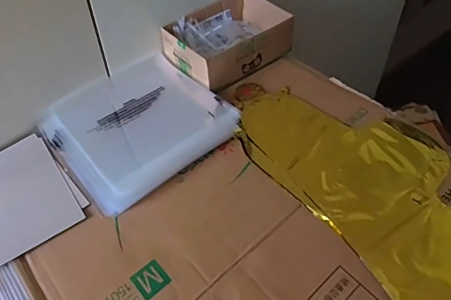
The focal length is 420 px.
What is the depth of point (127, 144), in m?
0.598
